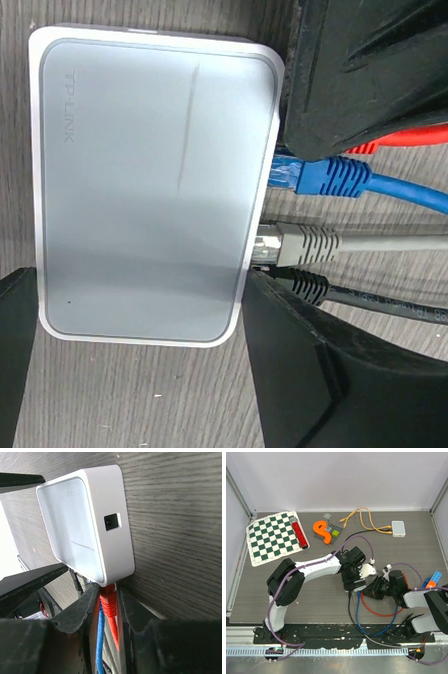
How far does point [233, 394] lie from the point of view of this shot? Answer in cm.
20.8 cm
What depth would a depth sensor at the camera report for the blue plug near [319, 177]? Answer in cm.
14.4 cm
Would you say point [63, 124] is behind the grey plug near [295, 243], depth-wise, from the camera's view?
no
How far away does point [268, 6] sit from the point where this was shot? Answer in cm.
13.3 cm
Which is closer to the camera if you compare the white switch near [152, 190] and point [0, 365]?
point [0, 365]
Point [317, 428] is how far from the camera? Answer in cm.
8.2 cm
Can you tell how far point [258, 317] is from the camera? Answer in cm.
12.2 cm
